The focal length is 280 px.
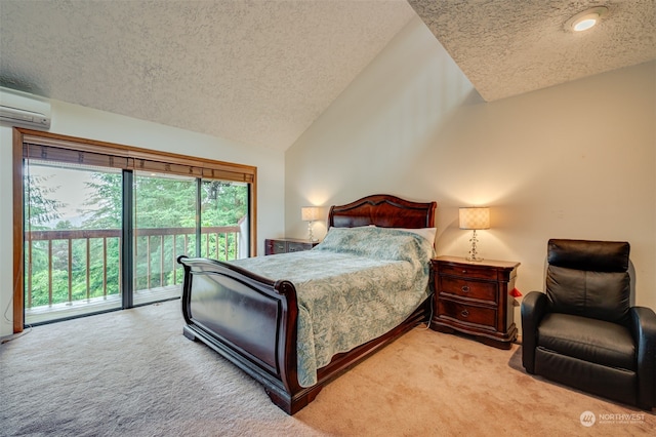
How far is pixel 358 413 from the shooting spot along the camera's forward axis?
1.74 metres

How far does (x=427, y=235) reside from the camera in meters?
3.29

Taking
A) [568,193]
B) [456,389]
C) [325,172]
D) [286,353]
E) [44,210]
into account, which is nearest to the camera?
[286,353]

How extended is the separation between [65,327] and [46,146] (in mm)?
2026

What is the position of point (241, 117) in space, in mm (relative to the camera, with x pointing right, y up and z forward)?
(-1337, 1559, 4340)

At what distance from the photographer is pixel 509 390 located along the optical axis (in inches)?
77.3

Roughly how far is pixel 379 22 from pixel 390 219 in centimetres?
262

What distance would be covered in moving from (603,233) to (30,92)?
19.3 feet

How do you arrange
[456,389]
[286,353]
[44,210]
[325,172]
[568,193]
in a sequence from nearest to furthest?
[286,353] → [456,389] → [568,193] → [44,210] → [325,172]

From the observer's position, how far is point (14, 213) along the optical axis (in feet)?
9.59

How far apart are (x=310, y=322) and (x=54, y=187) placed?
363 cm

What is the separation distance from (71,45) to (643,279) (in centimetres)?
559

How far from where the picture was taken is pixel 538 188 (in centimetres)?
281

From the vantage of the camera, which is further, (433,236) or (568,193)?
(433,236)

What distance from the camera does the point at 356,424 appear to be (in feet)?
5.41

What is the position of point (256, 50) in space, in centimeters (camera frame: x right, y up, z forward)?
(-88, 206, 346)

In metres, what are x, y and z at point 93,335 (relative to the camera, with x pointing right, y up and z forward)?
(-2.40, -1.20, 2.88)

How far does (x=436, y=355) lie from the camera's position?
97.3 inches

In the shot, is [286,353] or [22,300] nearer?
[286,353]

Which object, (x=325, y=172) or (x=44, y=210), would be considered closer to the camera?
(x=44, y=210)

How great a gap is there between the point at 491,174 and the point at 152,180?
4.38 m

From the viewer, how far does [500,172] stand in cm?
303

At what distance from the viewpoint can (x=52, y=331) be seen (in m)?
2.97
